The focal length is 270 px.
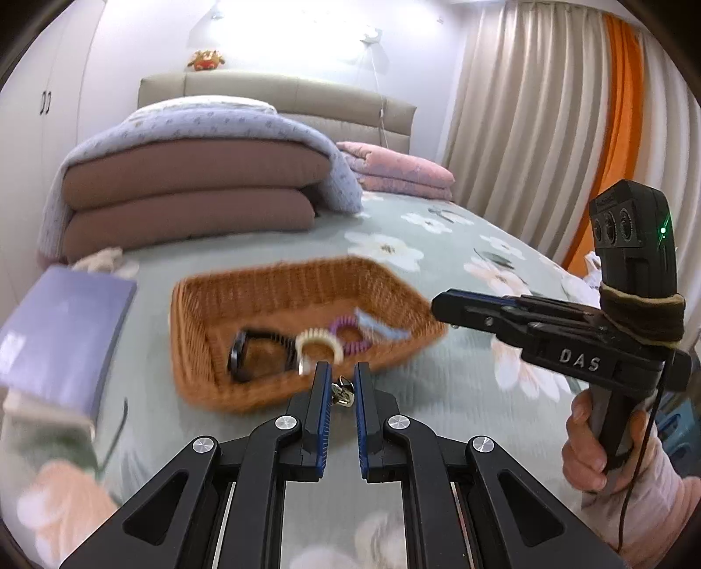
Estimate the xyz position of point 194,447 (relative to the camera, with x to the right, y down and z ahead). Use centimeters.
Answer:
(-4.3, 4.3, 6.1)

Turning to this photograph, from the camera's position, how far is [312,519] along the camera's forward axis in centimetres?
15.8

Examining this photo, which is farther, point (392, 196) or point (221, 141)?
point (392, 196)

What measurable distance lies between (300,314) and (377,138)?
68.91 inches

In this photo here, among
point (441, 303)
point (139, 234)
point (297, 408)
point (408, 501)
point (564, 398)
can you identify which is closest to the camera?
point (408, 501)

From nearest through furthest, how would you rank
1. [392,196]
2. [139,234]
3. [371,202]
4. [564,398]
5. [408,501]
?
1. [408,501]
2. [564,398]
3. [139,234]
4. [371,202]
5. [392,196]

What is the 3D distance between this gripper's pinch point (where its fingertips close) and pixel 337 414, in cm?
14.2

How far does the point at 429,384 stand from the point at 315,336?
0.147 meters

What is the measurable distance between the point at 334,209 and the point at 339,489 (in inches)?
28.54

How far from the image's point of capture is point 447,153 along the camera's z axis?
6.655 feet

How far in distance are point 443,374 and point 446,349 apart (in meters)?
0.051

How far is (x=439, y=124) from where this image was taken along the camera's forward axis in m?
1.935

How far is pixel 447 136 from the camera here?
1.978 metres

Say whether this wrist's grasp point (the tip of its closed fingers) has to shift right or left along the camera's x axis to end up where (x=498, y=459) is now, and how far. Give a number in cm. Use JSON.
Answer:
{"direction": "right", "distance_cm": 4.2}

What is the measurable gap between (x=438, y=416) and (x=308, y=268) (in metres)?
0.248

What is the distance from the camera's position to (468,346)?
36.9cm

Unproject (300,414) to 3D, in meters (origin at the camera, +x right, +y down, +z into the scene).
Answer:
(-0.015, 0.039, 0.085)

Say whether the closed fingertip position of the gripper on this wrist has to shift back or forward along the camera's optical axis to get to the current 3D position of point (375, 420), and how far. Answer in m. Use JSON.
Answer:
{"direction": "back", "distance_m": 0.051}

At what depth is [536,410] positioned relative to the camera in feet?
0.907

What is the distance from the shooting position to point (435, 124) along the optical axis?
1919mm

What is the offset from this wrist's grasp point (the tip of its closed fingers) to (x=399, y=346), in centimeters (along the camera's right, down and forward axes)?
(5.3, 1.1, 12.5)

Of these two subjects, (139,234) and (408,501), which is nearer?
(408,501)

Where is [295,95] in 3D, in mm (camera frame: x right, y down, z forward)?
(-297, -1215, 1253)

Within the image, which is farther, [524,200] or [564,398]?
[524,200]

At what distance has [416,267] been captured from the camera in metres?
0.569

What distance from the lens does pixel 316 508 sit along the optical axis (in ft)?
0.551

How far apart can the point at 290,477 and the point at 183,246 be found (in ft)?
1.783
